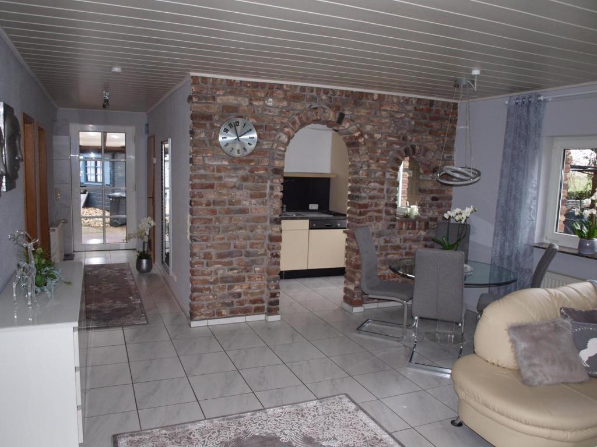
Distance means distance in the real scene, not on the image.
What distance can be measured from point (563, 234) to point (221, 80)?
3587 mm

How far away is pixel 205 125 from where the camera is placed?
4406 millimetres

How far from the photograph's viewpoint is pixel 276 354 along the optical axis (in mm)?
4027

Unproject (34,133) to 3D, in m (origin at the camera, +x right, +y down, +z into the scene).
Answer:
(-2.62, -0.90, 4.70)

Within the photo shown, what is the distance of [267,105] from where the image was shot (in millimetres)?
4590

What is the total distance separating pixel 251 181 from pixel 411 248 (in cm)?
207

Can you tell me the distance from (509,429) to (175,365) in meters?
2.43

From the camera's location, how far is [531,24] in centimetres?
258

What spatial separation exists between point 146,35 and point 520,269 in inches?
154

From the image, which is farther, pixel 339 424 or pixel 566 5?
pixel 339 424

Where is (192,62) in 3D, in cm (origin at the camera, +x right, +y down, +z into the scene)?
(-87, -131, 386)

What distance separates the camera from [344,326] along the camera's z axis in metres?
4.79

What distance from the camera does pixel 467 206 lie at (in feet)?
17.8

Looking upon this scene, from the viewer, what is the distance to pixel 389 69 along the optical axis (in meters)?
3.88

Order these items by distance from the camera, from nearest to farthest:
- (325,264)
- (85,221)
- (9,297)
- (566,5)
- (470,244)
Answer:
(566,5)
(9,297)
(470,244)
(325,264)
(85,221)

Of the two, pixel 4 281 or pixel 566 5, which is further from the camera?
pixel 4 281

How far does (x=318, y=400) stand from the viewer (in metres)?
3.25

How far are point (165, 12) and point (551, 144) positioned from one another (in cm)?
381

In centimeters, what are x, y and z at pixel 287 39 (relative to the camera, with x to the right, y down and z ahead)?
(-7, -119, 305)

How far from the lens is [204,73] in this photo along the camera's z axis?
4.27 metres

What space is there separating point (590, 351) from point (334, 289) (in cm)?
359

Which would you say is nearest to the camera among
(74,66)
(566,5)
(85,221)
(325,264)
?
(566,5)

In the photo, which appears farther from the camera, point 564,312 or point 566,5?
point 564,312
